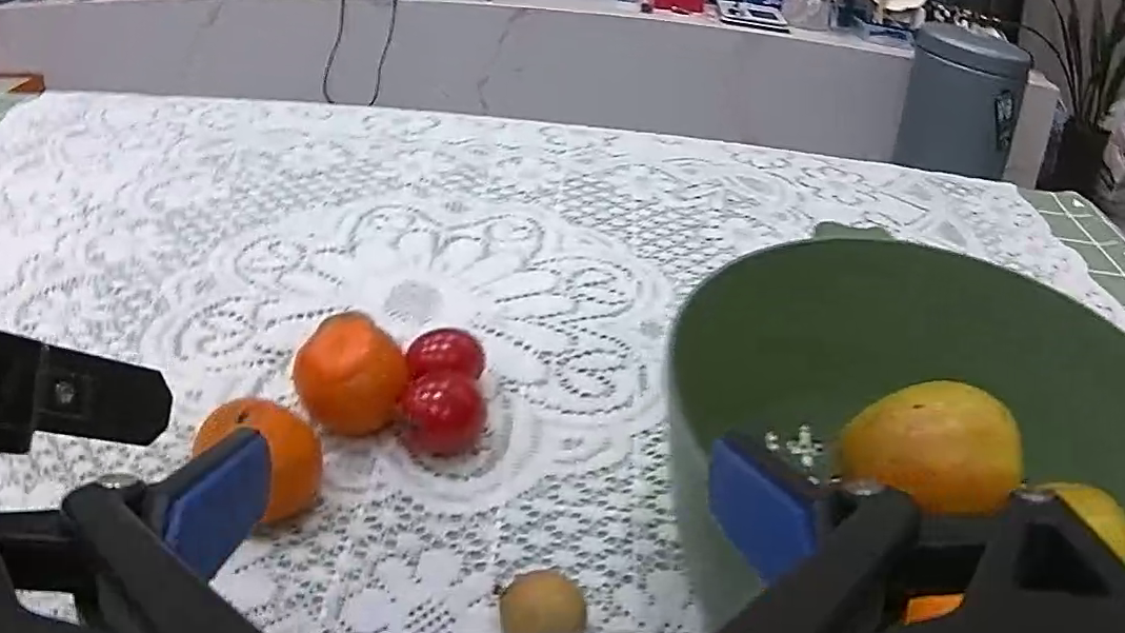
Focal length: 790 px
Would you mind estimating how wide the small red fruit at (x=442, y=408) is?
1.2 in

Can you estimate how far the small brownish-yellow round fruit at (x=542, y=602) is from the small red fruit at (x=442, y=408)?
3.6 in

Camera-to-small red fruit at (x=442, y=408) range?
11.0 in

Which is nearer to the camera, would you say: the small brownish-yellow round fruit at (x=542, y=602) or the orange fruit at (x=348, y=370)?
the small brownish-yellow round fruit

